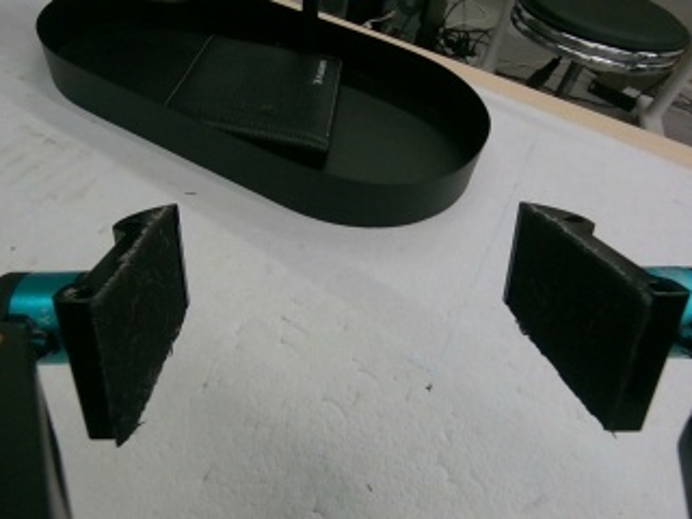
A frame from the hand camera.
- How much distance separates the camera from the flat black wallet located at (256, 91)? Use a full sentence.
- The estimated depth of the flat black wallet located at (256, 91) from the camera is 28.0 centimeters.
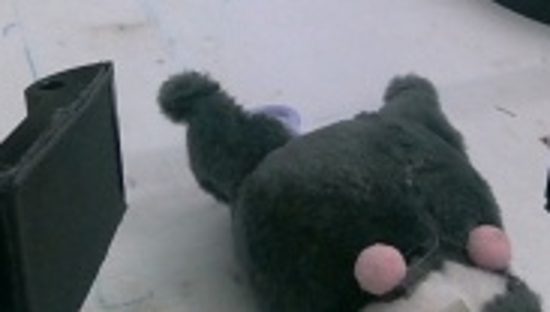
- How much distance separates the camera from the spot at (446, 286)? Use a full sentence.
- The estimated depth of the spot at (446, 286) from the camera is 13.5 centimeters.
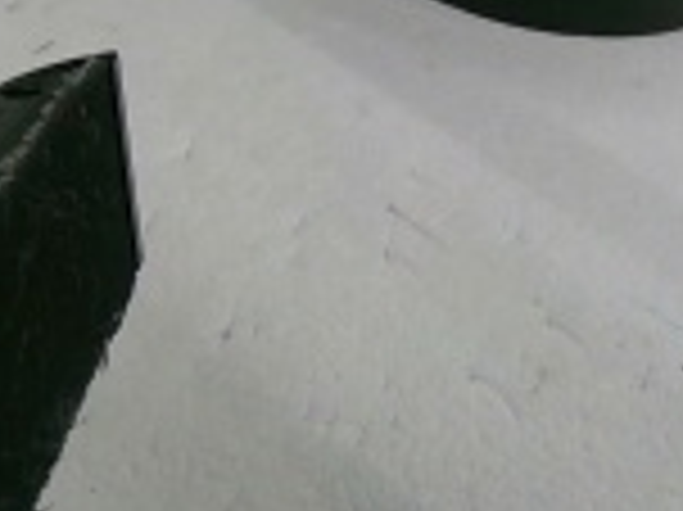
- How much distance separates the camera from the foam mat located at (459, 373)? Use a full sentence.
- The estimated depth of the foam mat located at (459, 373) from the camera is 17.8 centimeters.
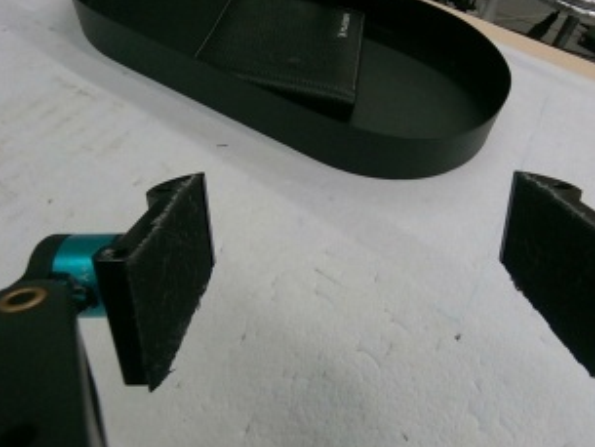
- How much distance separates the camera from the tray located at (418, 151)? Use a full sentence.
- The estimated depth of the tray located at (418, 151) from the camera is 20.6 centimeters.
